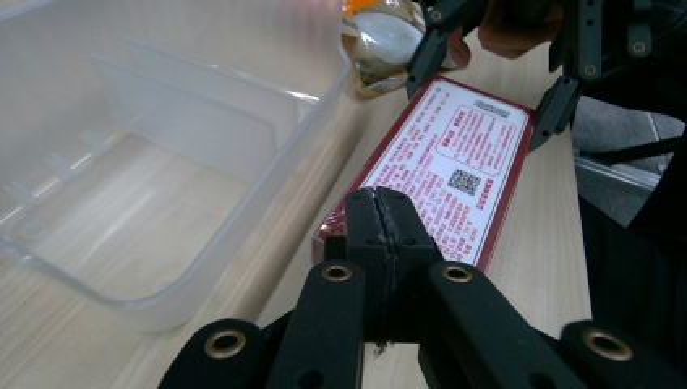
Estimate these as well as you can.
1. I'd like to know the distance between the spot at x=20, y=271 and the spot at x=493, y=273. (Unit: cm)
26.9 cm
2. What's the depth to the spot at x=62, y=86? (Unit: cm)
20.7 cm
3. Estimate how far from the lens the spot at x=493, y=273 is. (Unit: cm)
22.2 cm
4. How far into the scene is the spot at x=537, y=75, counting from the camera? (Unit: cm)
38.7 cm
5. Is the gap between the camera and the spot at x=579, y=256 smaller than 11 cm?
nope
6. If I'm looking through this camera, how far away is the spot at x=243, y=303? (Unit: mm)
190 mm
